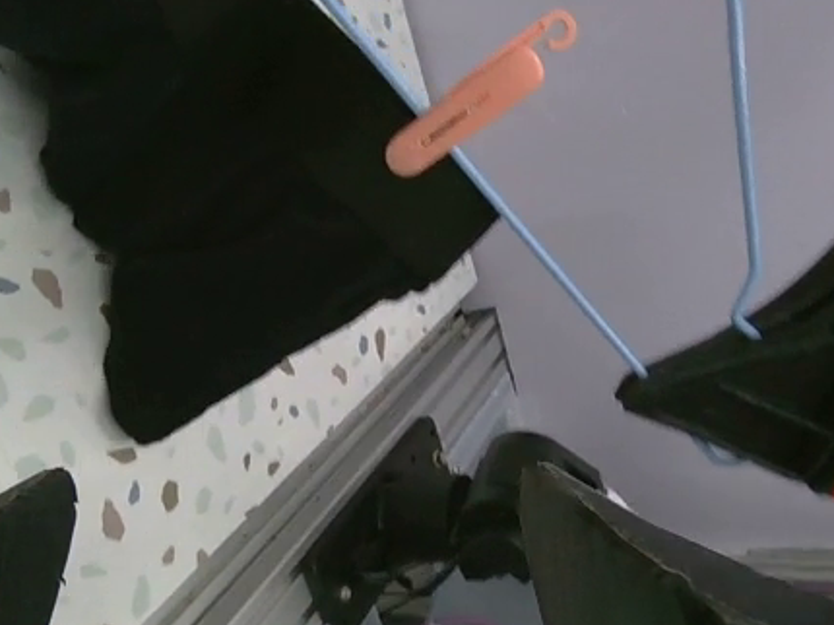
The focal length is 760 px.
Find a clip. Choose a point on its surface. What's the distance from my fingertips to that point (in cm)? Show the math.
Where the fingertips would meet: at (298, 478), depth ~ 14.8 cm
Clip: at (480, 99), depth ~ 23.4 cm
Ahead = object depth - fingertip depth = 23.4 - 14.8 = 8.6 cm
Right of the fingertips ~ 5.2 cm
Down from the fingertips ~ -10.3 cm
Total distance = sqrt(ahead**2 + right**2 + down**2) = sqrt(8.6**2 + 5.2**2 + (-10.3)**2) = 14.4 cm
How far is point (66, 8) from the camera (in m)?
0.274
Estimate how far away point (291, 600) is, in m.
0.470
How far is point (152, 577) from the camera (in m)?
0.381
